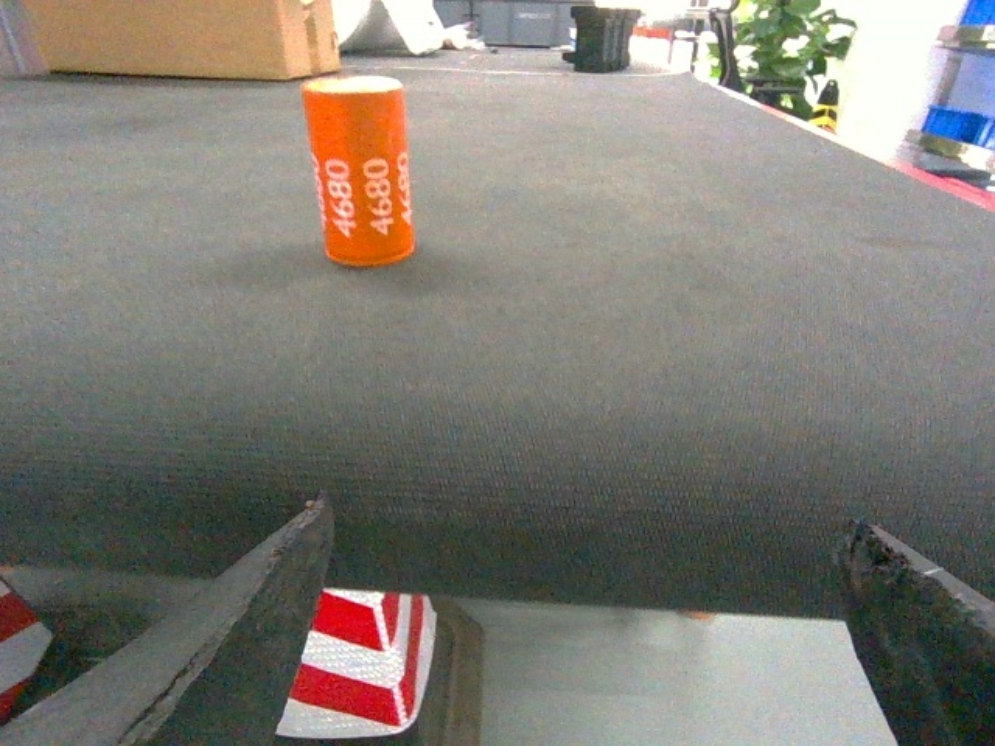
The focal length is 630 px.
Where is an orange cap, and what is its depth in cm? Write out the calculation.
Location: (358, 120)
Edge pixels: (351, 78), (372, 265)
Apparent size = √((372 - 351)² + (265 - 78)²) = 188 px
Physical size ≈ 8.5 cm
Distance from the camera = focal length × physical size / apparent size = 630 × 8.5 / 188 = 28.5 cm
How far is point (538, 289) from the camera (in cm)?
28.7
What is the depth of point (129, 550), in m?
0.218
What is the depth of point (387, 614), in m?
0.756
